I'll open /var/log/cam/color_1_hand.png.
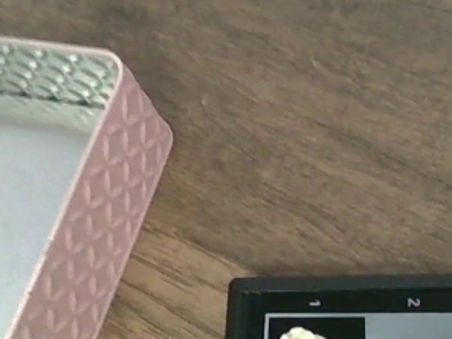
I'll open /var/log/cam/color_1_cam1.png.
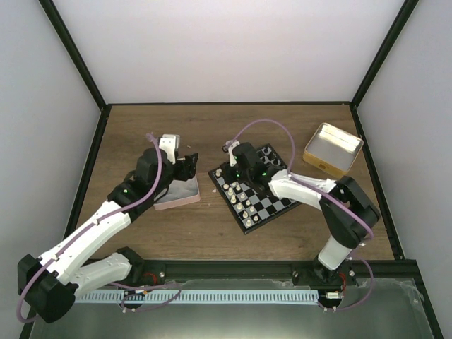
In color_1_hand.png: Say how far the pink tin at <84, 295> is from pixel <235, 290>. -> About 5.6 centimetres.
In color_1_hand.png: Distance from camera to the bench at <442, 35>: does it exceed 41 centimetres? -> Nope.
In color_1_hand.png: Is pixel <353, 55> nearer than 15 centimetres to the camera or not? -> Nope.
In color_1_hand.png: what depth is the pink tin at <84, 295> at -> Depth: 21.4 centimetres.
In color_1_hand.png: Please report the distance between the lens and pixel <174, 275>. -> Approximately 23.0 centimetres.
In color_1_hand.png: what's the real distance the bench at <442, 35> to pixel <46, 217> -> Straight line: 18.4 centimetres.
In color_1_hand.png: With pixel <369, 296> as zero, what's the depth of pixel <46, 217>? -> 6.8 centimetres behind.
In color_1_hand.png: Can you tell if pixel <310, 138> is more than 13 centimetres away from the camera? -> Yep.
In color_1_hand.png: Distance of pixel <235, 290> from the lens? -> Pixel <235, 290> sits about 20.4 centimetres away.
